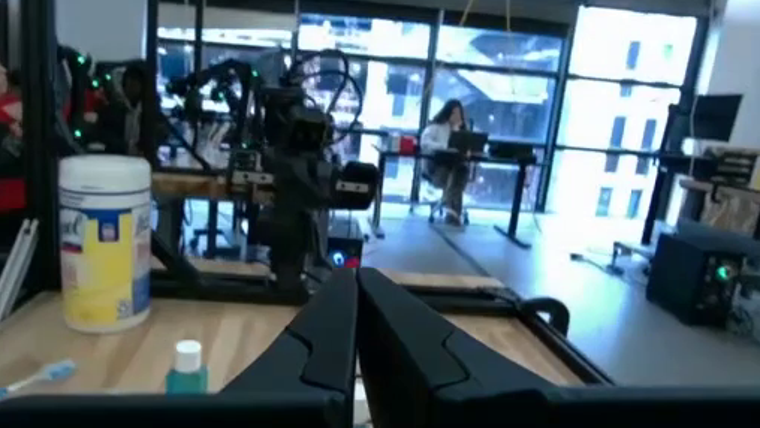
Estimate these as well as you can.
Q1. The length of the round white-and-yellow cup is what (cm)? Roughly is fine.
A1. Roughly 21 cm.

